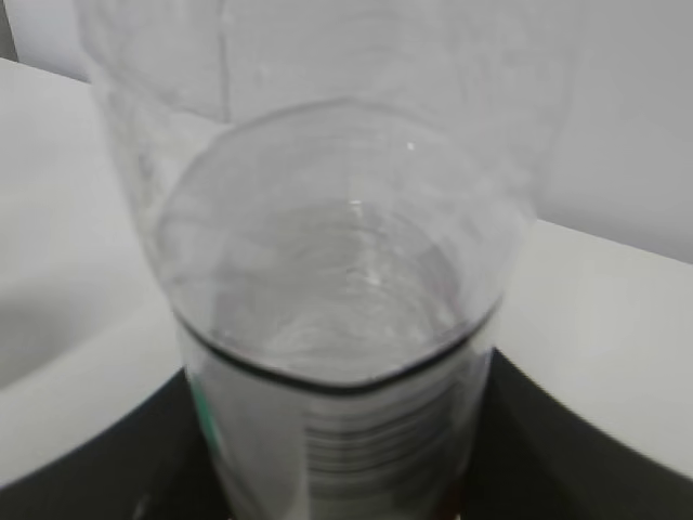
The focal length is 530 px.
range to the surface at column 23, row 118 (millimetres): 499
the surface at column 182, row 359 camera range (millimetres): 245
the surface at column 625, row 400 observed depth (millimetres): 230
